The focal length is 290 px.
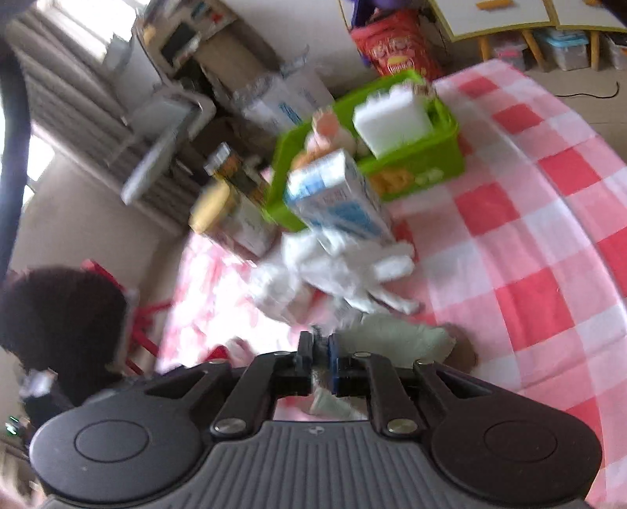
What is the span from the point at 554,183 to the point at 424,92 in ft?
0.561

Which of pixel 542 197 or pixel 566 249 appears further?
pixel 542 197

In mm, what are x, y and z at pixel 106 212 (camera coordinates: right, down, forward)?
(-1296, -370, 1441)

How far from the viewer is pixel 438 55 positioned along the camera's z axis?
868mm

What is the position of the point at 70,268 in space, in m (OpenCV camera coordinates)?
(-0.958, -0.013, 0.840)

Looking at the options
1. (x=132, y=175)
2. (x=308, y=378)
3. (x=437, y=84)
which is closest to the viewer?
(x=308, y=378)

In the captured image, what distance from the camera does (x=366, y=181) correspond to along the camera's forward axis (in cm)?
26.4

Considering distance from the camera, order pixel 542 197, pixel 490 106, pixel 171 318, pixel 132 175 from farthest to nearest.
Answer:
pixel 132 175 > pixel 171 318 > pixel 490 106 > pixel 542 197

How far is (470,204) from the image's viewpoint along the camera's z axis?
0.260 metres

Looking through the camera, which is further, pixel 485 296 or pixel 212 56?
pixel 212 56

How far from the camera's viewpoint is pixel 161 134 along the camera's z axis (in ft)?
4.047

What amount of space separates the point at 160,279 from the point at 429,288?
5.629 ft

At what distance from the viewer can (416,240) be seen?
0.282 meters

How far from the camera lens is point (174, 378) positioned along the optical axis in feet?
0.245

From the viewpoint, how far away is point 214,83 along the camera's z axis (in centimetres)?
105.9

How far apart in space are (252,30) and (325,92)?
21.80 inches

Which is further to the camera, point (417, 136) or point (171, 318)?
point (171, 318)

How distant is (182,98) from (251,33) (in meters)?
0.516

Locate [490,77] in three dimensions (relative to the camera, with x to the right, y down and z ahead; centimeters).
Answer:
(27.7, -30.9, 32.3)

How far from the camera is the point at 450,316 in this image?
8.80 inches

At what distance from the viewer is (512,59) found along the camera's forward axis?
0.631 meters

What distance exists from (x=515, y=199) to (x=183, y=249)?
65.23 inches

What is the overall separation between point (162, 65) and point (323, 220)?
197.5cm
